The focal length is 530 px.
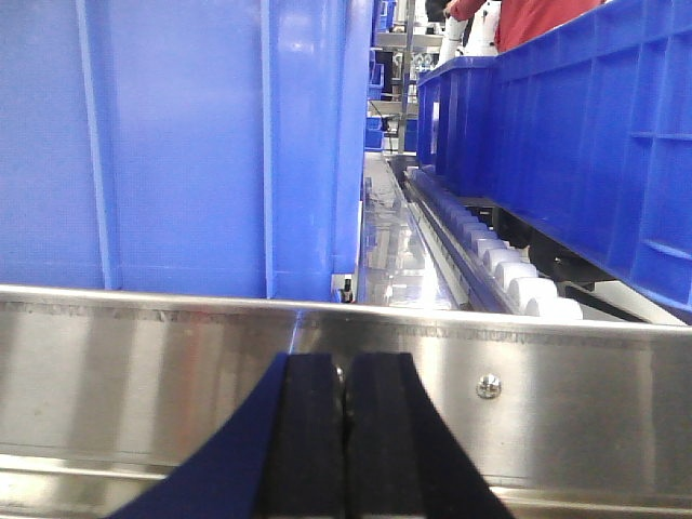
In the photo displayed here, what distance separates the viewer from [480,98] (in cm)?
61.5

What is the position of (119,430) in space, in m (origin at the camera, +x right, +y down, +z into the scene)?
(-0.090, 0.082, 0.230)

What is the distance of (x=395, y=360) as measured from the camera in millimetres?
103

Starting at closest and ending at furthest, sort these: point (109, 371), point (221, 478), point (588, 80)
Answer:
point (221, 478), point (109, 371), point (588, 80)

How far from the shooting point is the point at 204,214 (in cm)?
21.7

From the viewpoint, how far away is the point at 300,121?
213 mm

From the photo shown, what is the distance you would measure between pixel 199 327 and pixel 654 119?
25.1 centimetres

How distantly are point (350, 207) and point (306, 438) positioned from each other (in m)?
0.166

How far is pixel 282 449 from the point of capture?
0.264ft

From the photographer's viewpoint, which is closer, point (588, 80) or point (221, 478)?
point (221, 478)

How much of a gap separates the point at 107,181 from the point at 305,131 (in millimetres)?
80

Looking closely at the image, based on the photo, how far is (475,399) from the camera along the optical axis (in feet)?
0.708

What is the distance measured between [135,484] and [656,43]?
313mm

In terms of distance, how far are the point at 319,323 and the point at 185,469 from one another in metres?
0.161

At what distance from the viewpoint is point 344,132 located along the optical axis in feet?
0.767

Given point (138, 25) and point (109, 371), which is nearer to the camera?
point (138, 25)

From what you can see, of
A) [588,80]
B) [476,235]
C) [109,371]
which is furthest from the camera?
[476,235]

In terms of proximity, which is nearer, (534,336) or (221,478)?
(221,478)

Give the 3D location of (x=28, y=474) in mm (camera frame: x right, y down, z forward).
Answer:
(-130, 102, 233)

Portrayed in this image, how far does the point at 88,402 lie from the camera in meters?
0.229

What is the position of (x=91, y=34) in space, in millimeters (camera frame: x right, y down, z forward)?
(-88, -74, 198)

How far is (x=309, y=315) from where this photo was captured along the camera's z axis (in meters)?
0.236
